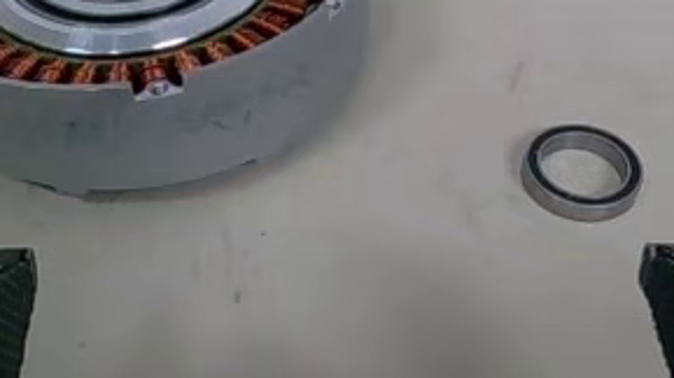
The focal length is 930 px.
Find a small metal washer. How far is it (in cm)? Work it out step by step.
Position in the image: (586, 208)
Edge pixels: (523, 175), (642, 175)
Apparent size = 642 − 523 = 119 px
True size ≈ 2.1 cm
Distance from the camera = focal length × true size / apparent size = 930 × 2.1 / 119 = 16.4 cm
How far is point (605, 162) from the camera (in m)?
0.165
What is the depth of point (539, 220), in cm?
15.7
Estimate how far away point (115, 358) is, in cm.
14.7
